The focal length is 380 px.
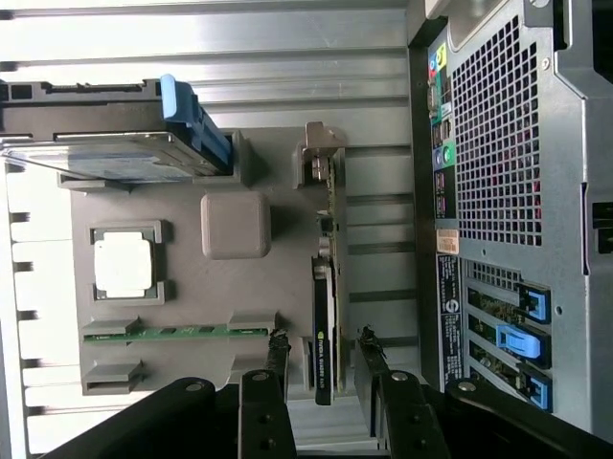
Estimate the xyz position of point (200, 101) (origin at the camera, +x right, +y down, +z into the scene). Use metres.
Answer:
(-0.085, -0.107, 0.304)

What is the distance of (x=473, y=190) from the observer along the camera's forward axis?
0.758 ft

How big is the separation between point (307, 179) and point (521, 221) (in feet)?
0.464

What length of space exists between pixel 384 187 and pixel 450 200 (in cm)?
6.0

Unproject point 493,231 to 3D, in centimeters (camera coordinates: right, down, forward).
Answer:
(10.5, -0.1, 21.0)

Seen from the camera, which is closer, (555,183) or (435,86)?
(555,183)

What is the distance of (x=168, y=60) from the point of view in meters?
0.302

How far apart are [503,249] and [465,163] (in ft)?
0.214

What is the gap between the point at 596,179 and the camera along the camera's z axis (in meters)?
0.142

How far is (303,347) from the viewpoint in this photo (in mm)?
302

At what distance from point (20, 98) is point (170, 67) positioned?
174 mm

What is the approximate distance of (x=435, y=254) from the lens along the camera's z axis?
0.296 m

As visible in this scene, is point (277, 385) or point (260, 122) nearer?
point (277, 385)

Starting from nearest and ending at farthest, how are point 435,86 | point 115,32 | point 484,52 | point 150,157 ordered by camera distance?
1. point 150,157
2. point 484,52
3. point 435,86
4. point 115,32

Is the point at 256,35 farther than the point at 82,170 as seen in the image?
Yes

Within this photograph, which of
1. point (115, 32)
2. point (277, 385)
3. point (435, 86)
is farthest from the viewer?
point (115, 32)

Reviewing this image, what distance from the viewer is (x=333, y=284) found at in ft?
0.750

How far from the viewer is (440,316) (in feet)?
0.980

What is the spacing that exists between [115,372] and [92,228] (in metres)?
0.111

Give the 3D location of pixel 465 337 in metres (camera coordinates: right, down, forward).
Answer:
(0.125, 0.081, 0.295)

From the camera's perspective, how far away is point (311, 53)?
304 millimetres

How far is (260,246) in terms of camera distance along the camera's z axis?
16.3 centimetres

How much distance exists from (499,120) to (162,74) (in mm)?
253
